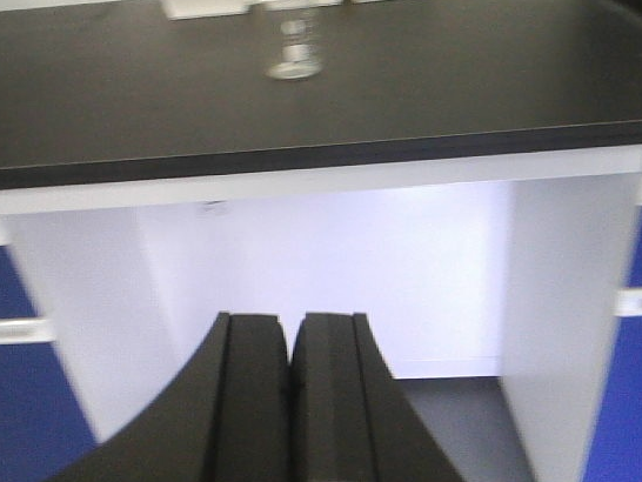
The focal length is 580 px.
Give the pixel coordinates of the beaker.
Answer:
(288, 32)

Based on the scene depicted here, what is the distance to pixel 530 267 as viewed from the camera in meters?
0.92

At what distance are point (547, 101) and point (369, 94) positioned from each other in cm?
17.2

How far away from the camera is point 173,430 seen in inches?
3.11

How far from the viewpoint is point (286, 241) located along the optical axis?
1.16 m

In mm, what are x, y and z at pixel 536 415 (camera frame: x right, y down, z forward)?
(361, 291, 1017)

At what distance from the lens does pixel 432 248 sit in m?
1.12

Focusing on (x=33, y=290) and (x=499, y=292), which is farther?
(x=499, y=292)

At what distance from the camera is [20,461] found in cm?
87.6

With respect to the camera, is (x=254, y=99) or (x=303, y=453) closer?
(x=303, y=453)

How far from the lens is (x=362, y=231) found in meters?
1.13

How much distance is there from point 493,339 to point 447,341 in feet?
0.30

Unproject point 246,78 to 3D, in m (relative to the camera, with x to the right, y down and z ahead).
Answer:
(-0.088, -0.194, 0.676)

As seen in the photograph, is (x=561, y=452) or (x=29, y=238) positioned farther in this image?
(x=561, y=452)

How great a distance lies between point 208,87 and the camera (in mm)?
666

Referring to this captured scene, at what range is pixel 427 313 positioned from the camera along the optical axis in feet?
3.99

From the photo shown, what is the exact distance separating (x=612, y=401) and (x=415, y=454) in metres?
0.73

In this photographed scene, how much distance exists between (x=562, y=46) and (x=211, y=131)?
419mm
